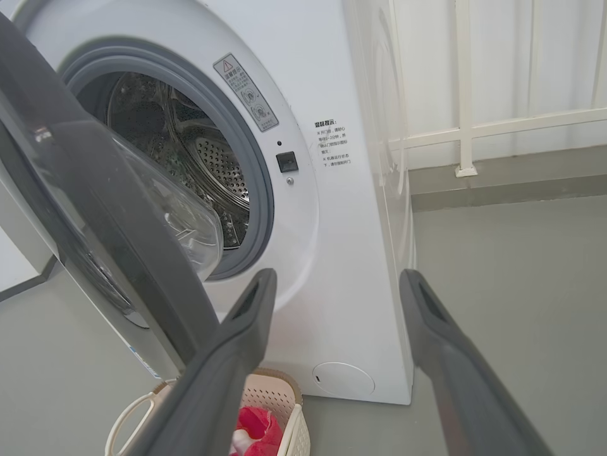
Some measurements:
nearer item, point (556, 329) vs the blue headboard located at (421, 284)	Not in this picture
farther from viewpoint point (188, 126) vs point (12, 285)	point (12, 285)
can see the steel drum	YES
